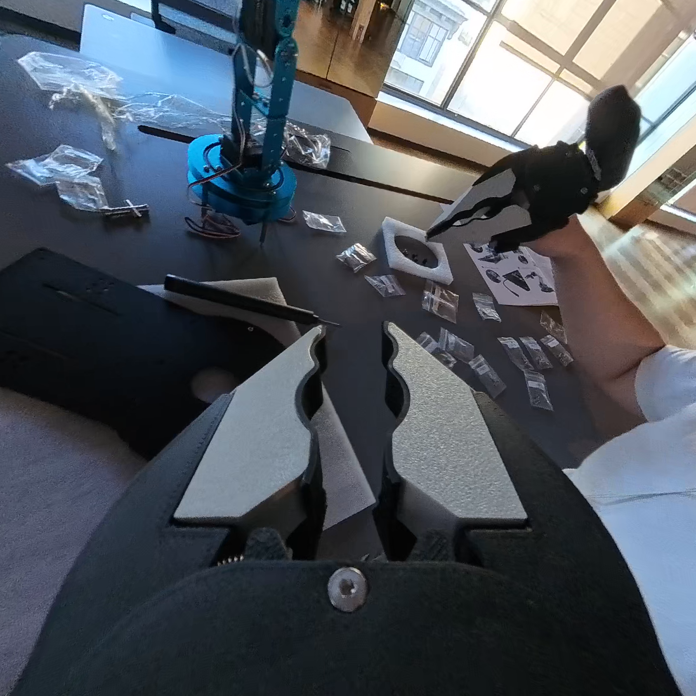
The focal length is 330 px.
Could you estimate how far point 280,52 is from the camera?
11.93 inches

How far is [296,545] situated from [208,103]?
0.686 meters

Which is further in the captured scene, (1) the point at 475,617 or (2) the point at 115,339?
(2) the point at 115,339

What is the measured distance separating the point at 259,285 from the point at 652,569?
43.1cm

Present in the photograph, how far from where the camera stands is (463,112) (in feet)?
12.901

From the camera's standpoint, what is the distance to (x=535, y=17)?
3315 mm

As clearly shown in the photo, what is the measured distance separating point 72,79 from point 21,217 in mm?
262

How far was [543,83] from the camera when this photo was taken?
3850mm

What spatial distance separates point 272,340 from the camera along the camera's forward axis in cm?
35.4

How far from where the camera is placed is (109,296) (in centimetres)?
31.7

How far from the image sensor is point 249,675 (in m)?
0.041

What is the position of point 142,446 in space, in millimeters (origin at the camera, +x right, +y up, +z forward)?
(-155, -75, 254)

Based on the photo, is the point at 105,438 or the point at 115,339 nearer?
the point at 105,438

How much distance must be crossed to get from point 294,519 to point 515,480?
0.158ft

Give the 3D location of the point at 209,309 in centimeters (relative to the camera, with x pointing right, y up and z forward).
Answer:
(-14.6, 4.0, 35.8)

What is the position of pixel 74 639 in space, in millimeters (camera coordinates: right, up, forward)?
(-40, -43, 48)

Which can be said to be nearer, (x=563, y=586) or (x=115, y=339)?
(x=563, y=586)

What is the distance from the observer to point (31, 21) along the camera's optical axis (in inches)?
90.57

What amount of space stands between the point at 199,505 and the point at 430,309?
47.5 centimetres

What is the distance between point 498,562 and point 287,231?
487mm

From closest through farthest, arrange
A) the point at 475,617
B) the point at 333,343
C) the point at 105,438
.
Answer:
the point at 475,617, the point at 105,438, the point at 333,343

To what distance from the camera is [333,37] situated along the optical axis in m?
2.514

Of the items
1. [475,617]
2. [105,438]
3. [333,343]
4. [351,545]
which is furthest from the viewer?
[333,343]
